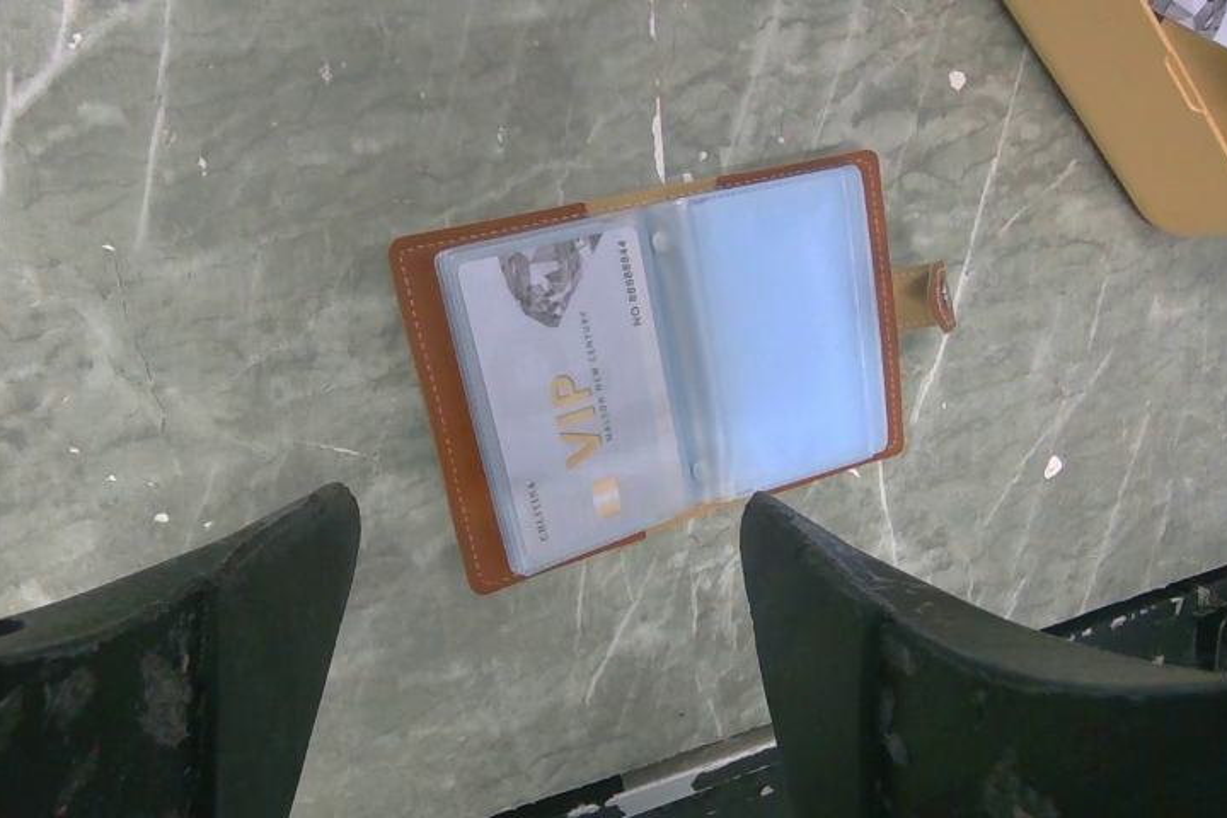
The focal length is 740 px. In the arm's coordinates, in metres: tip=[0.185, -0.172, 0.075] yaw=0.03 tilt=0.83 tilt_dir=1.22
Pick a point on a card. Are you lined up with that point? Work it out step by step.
Card: at (587, 486)
Where the gripper would land if lowered straight down: (475, 450)
Gap right in the image ≈ 0.033 m
Gap up in the image ≈ -0.012 m
Image right, in the arm's axes = (cos(yaw), sin(yaw)) = (cos(0.03), sin(0.03)) = (1.000, 0.030)
Image up, in the arm's axes = (-sin(yaw), cos(yaw)) = (-0.030, 1.000)
Move = gap right × image right + gap up × image up = 0.033 × (1.000, 0.030) + (-0.012) × (-0.030, 1.000) = (0.033, -0.011) m
Target = tip + move = (0.185, -0.172) + (0.033, -0.011) = (0.218, -0.183) m
Length of the move = √(0.033² + (-0.011)²) = 0.035 m
Lined up (within 0.02 m)? 0.035 ≥ 0.02, so no
